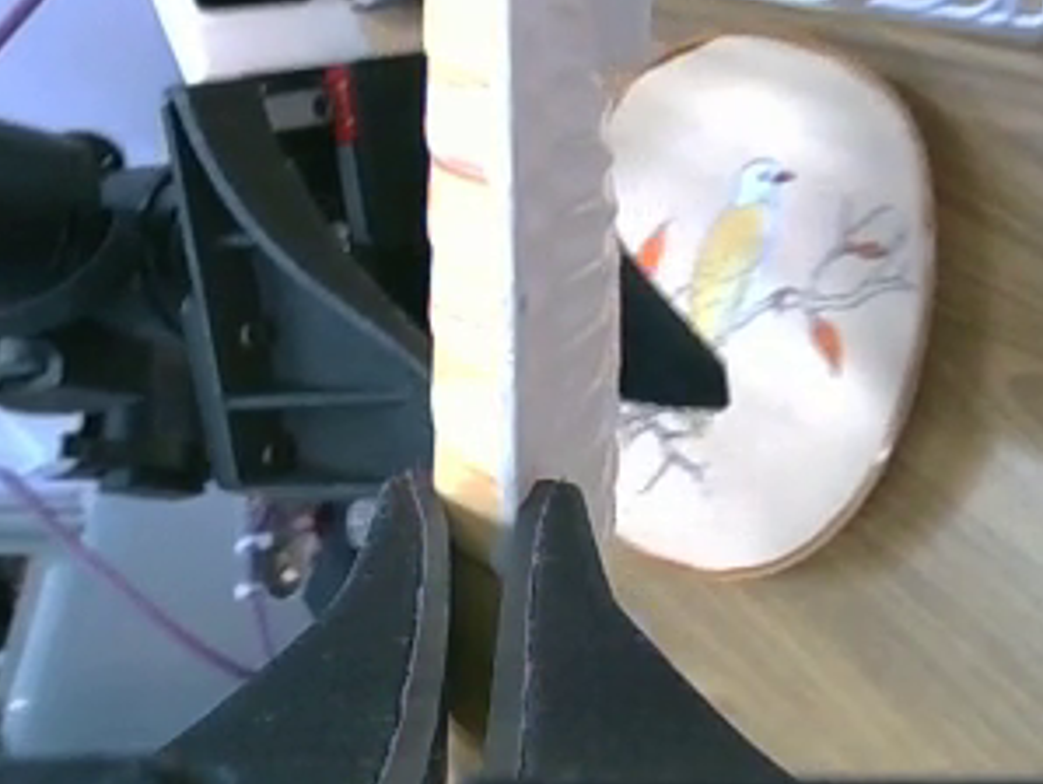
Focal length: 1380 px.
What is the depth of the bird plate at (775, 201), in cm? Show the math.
True span ≈ 18.4 cm
Opposite edges: (769, 39), (779, 567)
Span in the image = √((779 - 769)² + (567 - 39)²) = 528 px
Distance = focal length × true span / span in the image = 1380 × 18.4 / 528 = 48.1 cm
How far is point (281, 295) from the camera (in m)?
0.32
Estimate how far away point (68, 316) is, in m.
0.41
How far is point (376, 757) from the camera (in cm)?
7.6
